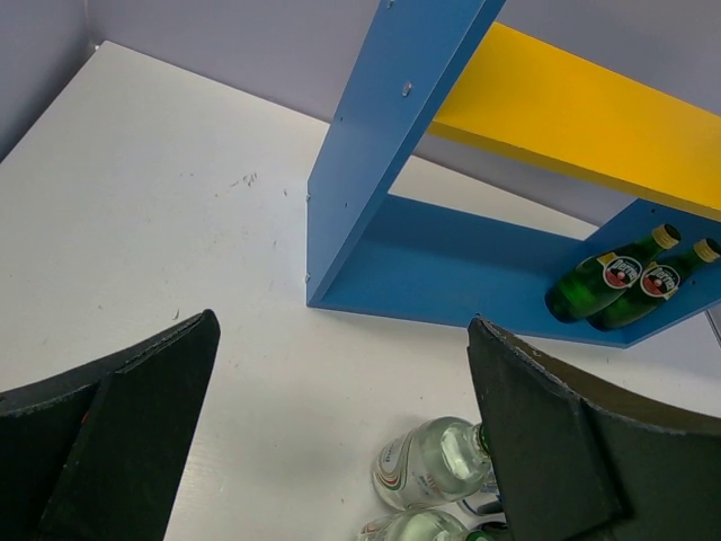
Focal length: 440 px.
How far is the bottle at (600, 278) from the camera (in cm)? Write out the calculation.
Actual span ≈ 18.9 cm
Opposite edges: (553, 314), (671, 226)
Apparent span = √((671 - 553)² + (314 - 226)²) = 147 px
Distance from the camera = focal length · actual span / apparent span = 440 · 18.9 / 147 = 56.6 cm
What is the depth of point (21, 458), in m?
0.06
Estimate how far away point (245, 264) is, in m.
0.51
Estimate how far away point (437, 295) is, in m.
0.58
